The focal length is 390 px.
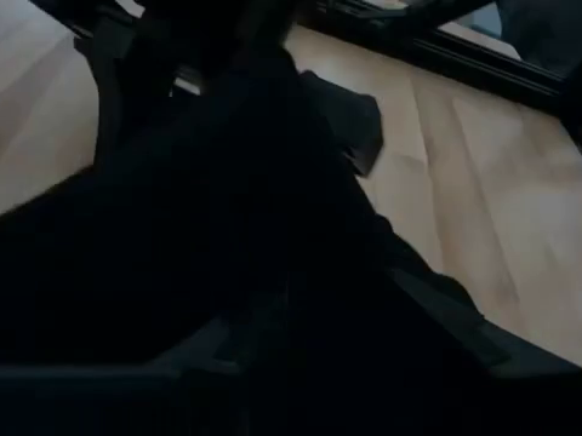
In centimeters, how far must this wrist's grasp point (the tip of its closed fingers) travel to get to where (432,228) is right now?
16.3

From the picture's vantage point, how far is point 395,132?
0.318 metres

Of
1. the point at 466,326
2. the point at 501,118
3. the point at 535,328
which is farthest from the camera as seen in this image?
the point at 501,118

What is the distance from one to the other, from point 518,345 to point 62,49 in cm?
31.2

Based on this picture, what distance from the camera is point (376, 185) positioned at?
0.873ft

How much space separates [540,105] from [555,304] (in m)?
0.291

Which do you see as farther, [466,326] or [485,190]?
[485,190]

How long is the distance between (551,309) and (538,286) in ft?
0.053

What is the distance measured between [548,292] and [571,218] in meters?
0.103

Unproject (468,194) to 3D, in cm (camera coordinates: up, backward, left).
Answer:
(1.8, -28.8, -13.4)

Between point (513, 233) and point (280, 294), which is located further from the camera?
point (513, 233)

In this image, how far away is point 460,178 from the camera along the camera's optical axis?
0.981 feet

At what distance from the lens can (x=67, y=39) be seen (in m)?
0.278

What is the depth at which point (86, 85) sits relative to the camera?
25.2cm

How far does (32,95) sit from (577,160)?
465 millimetres

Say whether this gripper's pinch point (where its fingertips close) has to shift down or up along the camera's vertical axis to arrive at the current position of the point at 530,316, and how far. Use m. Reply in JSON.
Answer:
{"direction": "down", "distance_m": 0.039}

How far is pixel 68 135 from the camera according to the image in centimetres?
22.2

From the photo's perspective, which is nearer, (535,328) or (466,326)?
(466,326)

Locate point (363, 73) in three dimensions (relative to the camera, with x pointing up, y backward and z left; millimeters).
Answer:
(138, -371, -69)

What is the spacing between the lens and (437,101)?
0.379 m

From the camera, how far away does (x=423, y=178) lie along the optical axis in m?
0.286

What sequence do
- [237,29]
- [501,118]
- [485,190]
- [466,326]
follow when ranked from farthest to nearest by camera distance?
[501,118] > [485,190] > [237,29] > [466,326]

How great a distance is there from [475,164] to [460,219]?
0.082m

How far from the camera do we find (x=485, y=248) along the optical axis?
25.3cm

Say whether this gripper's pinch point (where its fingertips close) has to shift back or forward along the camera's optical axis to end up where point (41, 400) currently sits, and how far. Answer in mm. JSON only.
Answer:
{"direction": "back", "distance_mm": 72}

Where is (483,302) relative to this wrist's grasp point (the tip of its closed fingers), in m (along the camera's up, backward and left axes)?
(-0.029, -0.113, -0.096)

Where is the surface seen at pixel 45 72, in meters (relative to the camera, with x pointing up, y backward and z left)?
(0.091, -0.250, 0.152)
